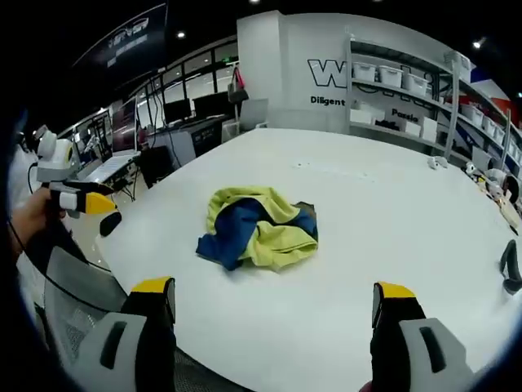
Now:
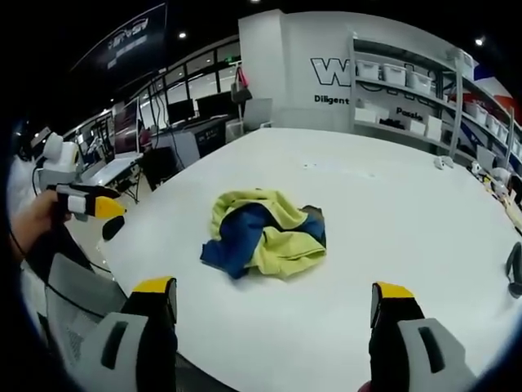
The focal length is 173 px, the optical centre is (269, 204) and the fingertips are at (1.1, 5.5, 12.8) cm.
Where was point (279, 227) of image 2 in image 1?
[272, 221]
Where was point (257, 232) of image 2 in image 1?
[251, 226]
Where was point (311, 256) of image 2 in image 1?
[302, 249]
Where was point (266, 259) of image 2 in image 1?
[259, 251]
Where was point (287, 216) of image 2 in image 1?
[280, 211]
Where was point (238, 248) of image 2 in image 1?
[232, 241]
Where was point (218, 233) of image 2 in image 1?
[213, 227]
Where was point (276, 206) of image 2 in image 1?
[270, 201]
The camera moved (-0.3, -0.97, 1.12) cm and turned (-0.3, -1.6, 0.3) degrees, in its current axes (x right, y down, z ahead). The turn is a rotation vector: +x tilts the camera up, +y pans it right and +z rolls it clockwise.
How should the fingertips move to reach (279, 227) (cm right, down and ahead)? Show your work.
Same point in image 1: (272, 221)
Lens distortion: small
Corrected for the turn = (272, 221) rotated by (0.3, 1.6, -0.3) degrees = (277, 220)
Shift in y = 220 − 227 = -7 px, too small to triangulate
Estimated depth ≈ 29.7 cm
Right of the camera = (x − centre x) × depth / focal length = (279 − 269) × 29.7 / 173 = 1.7 cm
Down from the camera = (y − centre y) × depth / focal length = (227 − 204) × 29.7 / 173 = 3.9 cm
From the fingertips = (right, down, depth) − fingertips = (1.7, 3.9, 29.7) − (1.1, 5.5, 12.8) = (0.6, -1.6, 16.9) cm
Between the fingers? no
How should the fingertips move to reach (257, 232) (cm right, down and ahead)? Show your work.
Same point in image 1: (251, 226)
Lens distortion: small
Corrected for the turn = (251, 226) rotated by (0.3, 1.6, -0.3) degrees = (256, 225)
Shift in y = 225 − 232 = -7 px, too small to triangulate
Estimated depth ≈ 26.4 cm
Right of the camera = (x − centre x) × depth / focal length = (257 − 269) × 26.4 / 173 = -1.8 cm
Down from the camera = (y − centre y) × depth / focal length = (232 − 204) × 26.4 / 173 = 4.3 cm
From the fingertips = (right, down, depth) − fingertips = (-1.8, 4.3, 26.4) − (1.1, 5.5, 12.8) = (-2.9, -1.2, 13.6) cm
Between the fingers? no
